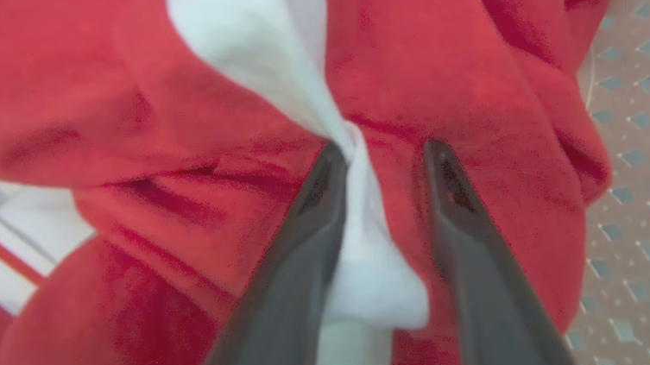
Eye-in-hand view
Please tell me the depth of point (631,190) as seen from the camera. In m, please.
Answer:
0.105
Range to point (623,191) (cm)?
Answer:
10.8
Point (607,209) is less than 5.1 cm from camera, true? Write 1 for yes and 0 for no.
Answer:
0
